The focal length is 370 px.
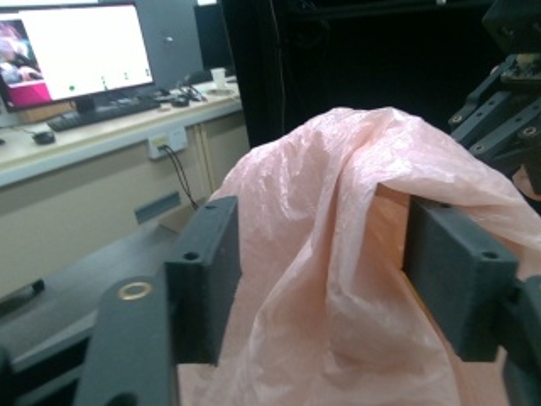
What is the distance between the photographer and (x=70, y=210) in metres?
1.31

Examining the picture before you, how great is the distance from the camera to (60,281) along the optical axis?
5.969 feet

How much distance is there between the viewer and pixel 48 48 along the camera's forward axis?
1.44m

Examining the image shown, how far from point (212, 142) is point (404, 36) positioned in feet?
2.98

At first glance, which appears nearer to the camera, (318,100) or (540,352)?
(540,352)

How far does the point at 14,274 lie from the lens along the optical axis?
124.0 cm

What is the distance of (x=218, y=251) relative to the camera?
8.7cm

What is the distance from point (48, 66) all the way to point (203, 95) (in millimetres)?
635

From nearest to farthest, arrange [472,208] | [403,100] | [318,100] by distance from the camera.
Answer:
[472,208], [403,100], [318,100]

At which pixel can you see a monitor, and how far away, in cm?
(54, 51), 146.1 cm

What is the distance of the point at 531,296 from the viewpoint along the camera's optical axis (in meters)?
0.07

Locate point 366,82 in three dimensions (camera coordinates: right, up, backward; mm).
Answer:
(356, 450, -1348)

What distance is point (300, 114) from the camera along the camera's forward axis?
152.4 centimetres

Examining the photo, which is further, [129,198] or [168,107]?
[168,107]

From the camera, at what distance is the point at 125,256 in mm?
1964

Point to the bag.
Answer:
[333, 279]

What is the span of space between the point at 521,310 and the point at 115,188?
1.49 meters

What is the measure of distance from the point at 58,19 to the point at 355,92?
118.1 centimetres

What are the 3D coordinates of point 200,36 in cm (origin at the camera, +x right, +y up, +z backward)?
(-41.1, 98.1, -217.2)
